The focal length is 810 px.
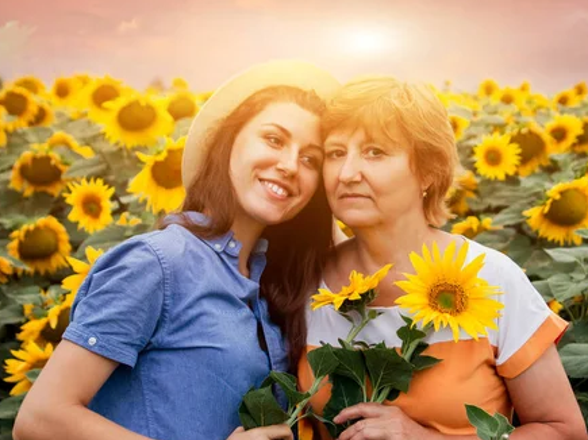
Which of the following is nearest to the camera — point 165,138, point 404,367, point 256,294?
point 404,367

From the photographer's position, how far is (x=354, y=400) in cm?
198

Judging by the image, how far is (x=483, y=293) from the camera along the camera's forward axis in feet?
6.20

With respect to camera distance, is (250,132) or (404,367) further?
(250,132)

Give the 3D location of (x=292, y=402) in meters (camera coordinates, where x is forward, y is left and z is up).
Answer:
(1.96, 0.00, -0.45)

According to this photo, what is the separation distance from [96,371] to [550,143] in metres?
2.87

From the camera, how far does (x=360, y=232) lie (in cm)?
231

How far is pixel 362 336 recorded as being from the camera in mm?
2198

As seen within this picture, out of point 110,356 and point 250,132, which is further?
point 250,132

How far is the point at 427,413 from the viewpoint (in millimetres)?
2053

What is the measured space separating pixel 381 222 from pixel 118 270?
0.73 metres

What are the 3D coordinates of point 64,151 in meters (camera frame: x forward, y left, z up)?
(4.05, 1.14, 0.34)

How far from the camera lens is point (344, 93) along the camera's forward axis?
2257 millimetres

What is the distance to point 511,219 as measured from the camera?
3.33 m

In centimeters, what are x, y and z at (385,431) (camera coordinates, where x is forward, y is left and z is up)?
(191, -22, -50)

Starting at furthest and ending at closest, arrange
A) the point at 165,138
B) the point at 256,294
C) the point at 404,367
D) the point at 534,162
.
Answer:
the point at 534,162 > the point at 165,138 > the point at 256,294 > the point at 404,367

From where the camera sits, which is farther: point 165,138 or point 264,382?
point 165,138

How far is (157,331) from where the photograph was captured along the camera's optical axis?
2042mm

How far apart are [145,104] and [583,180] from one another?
82.3 inches

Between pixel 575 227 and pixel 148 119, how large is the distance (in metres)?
2.04

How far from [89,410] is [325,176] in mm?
883

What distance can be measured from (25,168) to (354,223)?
86.5 inches

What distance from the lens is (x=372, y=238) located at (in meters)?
2.28
